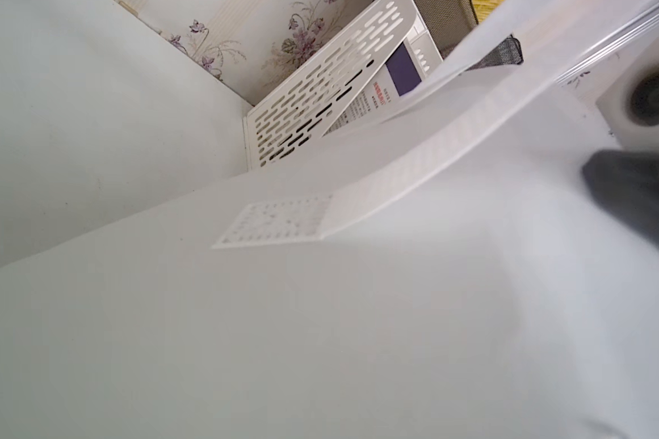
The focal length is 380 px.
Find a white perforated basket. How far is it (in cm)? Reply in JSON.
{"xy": [293, 116], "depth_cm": 51.6}
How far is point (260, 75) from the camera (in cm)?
64.1
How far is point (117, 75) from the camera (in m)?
0.403
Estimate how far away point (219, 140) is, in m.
0.508
